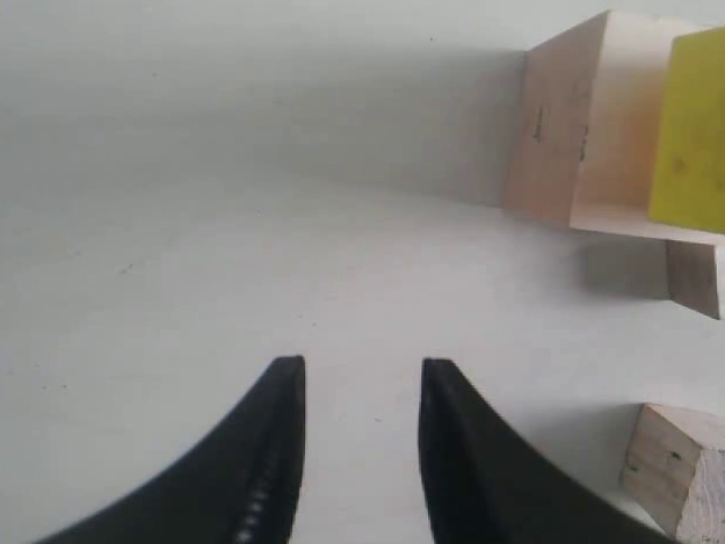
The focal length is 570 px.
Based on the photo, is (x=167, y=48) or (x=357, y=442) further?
(x=357, y=442)

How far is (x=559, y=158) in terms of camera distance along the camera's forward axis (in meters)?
0.228

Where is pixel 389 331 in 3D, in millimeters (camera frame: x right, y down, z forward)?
(14, 31, 302)

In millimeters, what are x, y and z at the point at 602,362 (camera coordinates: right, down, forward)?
(130, 49, 314)

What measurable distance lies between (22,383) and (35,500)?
6.5cm

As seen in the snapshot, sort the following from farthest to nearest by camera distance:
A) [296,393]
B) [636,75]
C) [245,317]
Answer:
1. [245,317]
2. [636,75]
3. [296,393]

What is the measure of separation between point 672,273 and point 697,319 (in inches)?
1.31

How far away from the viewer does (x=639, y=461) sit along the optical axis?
1.032 ft

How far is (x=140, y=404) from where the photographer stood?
0.301 metres

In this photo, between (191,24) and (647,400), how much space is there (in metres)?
0.306

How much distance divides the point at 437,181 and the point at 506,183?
0.035 metres

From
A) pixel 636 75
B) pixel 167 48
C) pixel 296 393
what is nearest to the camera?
pixel 296 393

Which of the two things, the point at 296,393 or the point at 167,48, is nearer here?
the point at 296,393

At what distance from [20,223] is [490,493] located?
0.280 metres

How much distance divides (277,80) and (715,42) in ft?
0.598

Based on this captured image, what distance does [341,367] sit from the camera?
0.998 ft

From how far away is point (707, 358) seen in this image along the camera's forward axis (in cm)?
31.7

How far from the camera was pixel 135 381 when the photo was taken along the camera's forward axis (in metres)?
0.299

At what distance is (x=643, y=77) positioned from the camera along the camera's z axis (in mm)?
204

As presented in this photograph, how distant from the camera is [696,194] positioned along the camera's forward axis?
0.534 feet

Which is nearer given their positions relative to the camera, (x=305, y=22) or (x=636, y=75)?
(x=636, y=75)

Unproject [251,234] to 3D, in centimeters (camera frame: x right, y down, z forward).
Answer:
(-5.6, -1.9, 28.7)

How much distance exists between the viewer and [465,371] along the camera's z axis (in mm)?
310
